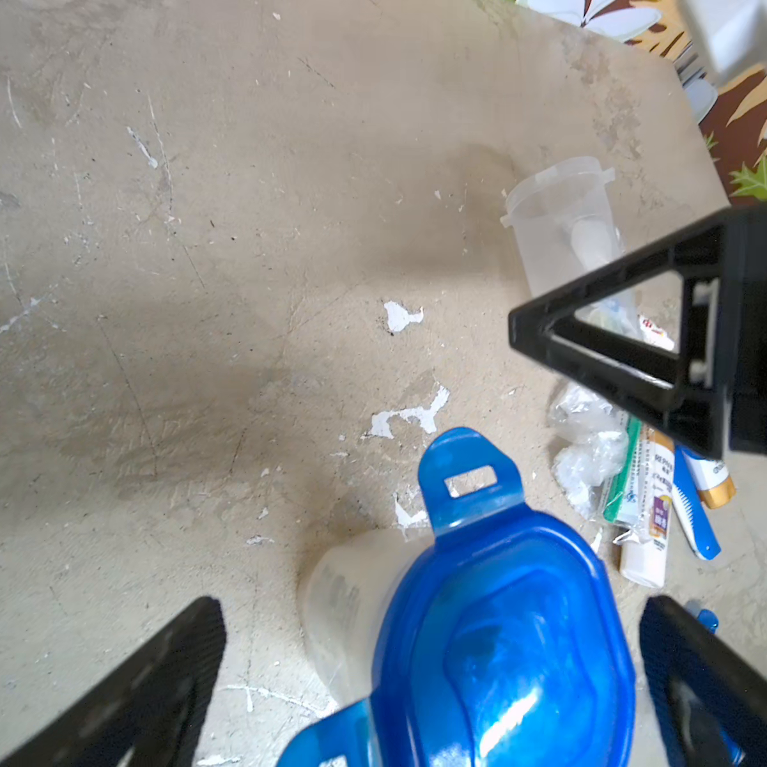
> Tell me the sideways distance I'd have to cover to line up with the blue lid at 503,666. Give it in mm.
Right by 16 mm
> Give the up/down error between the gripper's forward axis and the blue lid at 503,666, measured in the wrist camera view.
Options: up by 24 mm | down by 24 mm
down by 24 mm
